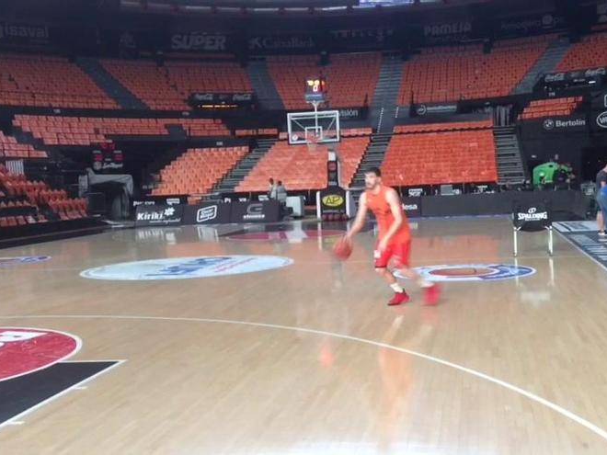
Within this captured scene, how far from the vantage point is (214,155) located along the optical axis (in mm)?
31883

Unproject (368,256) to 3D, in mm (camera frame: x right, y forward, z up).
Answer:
(1238, 12639, -561)

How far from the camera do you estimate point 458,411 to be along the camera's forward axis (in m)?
4.02

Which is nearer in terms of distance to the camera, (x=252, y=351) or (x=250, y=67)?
(x=252, y=351)

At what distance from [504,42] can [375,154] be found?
12472mm

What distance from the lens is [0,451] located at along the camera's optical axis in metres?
3.76

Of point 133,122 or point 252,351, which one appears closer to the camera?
point 252,351

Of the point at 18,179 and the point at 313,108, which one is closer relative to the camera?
the point at 18,179

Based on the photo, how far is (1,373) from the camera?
5.40 metres

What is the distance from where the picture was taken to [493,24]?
37.3 metres

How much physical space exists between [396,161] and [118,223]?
12.2 metres

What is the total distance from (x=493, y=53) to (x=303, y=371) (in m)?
35.1

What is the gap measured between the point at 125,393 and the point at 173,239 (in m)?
14.3

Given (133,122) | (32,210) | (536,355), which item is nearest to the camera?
(536,355)

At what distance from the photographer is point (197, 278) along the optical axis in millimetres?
10637

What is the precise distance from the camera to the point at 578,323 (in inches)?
246

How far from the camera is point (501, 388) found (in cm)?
440

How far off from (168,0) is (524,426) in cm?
3525

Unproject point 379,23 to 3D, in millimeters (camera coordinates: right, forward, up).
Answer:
(4379, 38194, 11775)

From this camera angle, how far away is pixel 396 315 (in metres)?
7.05

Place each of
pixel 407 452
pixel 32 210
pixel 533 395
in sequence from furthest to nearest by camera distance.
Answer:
1. pixel 32 210
2. pixel 533 395
3. pixel 407 452

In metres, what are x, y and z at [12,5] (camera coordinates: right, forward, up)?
(-13.85, 32.52, 10.61)

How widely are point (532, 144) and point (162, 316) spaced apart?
2364 cm
